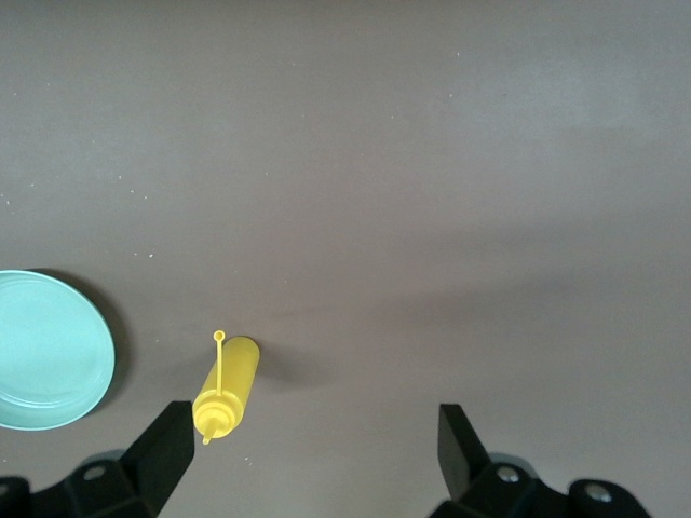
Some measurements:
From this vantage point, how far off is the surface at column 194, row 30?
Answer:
0.451 m
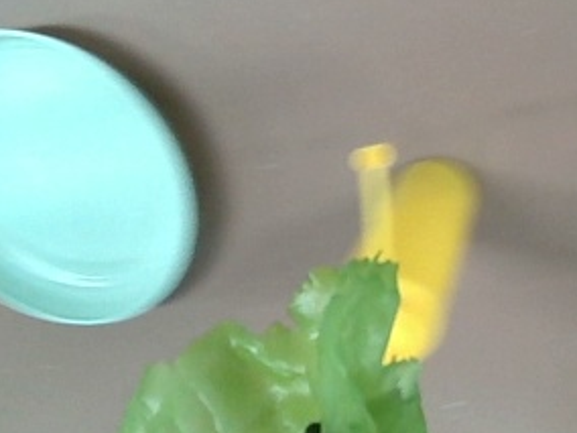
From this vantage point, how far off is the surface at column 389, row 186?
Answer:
0.458 m
